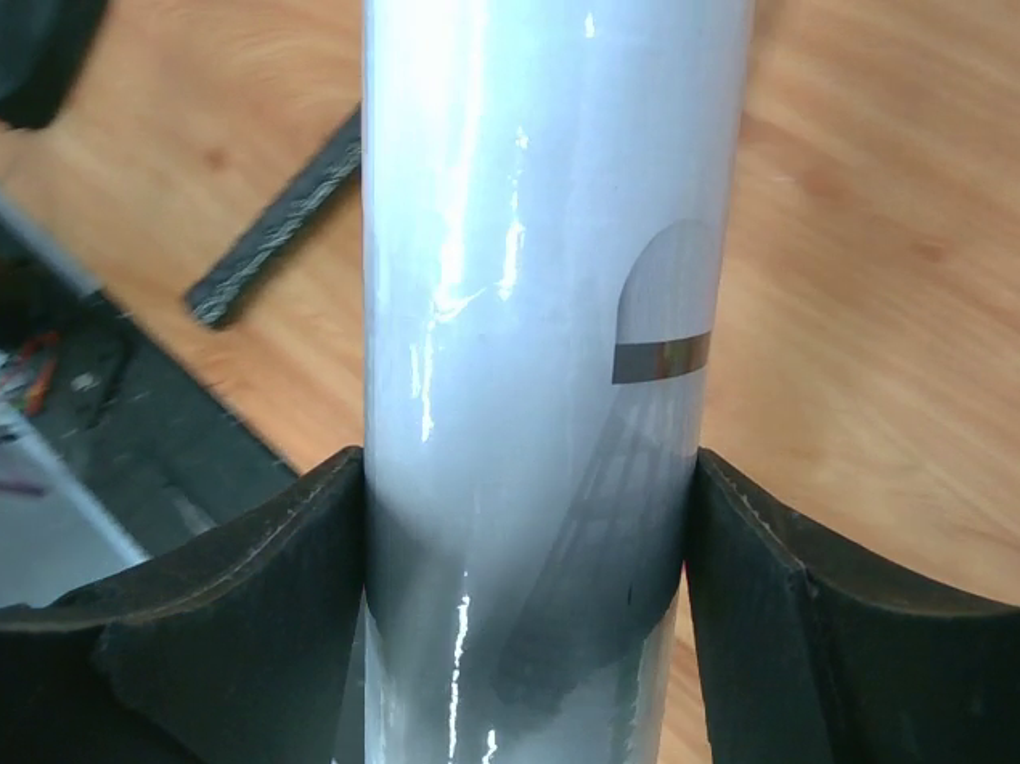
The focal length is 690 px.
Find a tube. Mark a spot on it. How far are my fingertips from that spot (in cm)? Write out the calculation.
Where the fingertips would meet: pixel (497, 465), depth ~ 14.9 cm
Tube: pixel (553, 105), depth ~ 9.3 cm
Ahead = object depth - fingertip depth = 9.3 - 14.9 = -5.6 cm
Right of the fingertips ~ 1.0 cm
Down from the fingertips ~ -5.5 cm
Distance = sqrt(ahead**2 + right**2 + down**2) = sqrt((-5.6)**2 + 1.0**2 + (-5.5)**2) = 7.9 cm
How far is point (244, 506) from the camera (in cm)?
39.7
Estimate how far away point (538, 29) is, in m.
0.09
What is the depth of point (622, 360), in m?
0.10
